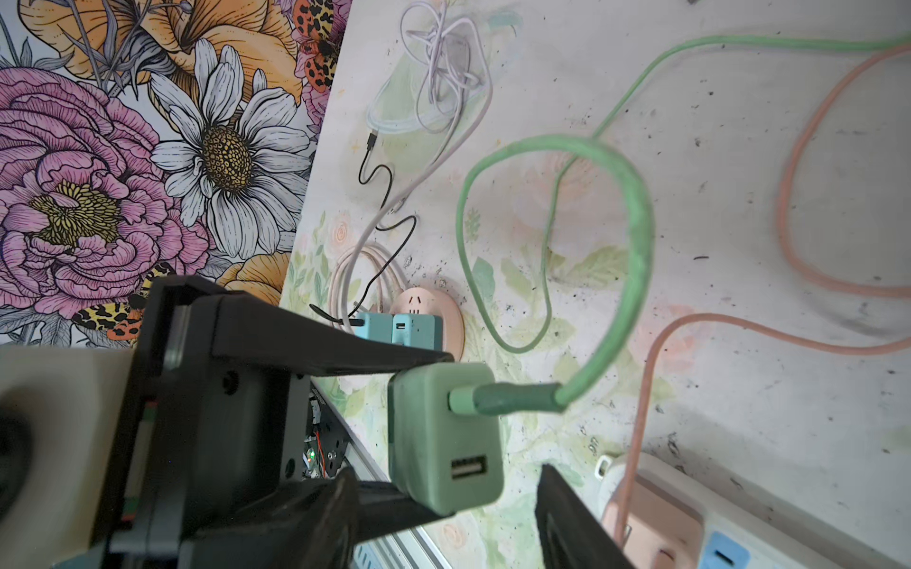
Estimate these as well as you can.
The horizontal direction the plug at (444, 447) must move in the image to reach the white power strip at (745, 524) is right.
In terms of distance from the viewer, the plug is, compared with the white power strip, closer.
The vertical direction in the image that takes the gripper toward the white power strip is down.
